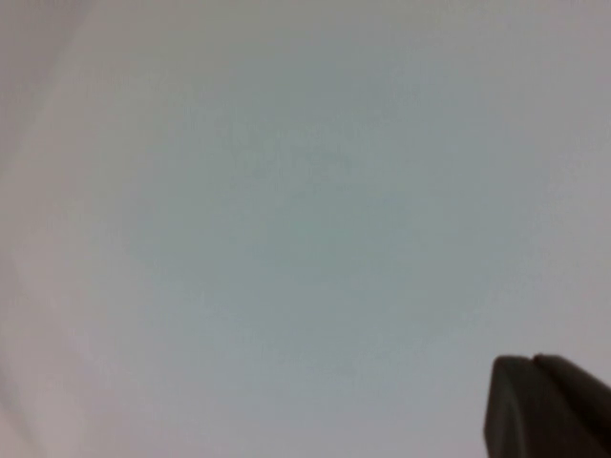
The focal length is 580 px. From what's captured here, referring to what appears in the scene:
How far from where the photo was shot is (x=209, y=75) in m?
0.340

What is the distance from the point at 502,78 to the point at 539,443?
264 millimetres

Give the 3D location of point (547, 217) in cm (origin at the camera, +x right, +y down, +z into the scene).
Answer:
(13.5, -1.1, 31.5)

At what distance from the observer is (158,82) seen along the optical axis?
1.138ft

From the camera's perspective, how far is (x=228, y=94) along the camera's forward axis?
33.9 cm

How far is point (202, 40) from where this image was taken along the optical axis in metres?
0.337

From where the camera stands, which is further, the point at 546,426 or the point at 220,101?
the point at 220,101

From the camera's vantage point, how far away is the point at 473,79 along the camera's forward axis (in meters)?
0.311

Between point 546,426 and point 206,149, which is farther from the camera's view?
point 206,149

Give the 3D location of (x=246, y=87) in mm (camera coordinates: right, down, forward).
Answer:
(-30, -88, 336)

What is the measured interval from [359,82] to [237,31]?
0.077 metres

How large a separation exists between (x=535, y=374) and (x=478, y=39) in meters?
0.247

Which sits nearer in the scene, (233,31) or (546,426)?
(546,426)

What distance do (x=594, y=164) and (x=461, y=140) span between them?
0.069 meters

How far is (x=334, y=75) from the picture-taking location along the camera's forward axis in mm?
324

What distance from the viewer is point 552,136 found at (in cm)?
30.8

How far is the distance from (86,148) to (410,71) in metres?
0.204

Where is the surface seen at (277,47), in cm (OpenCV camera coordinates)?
(-1.2, -10.9, 32.9)

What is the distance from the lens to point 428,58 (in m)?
0.313

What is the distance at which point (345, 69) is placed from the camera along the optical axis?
0.322 meters

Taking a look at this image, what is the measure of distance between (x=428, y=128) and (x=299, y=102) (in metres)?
0.074
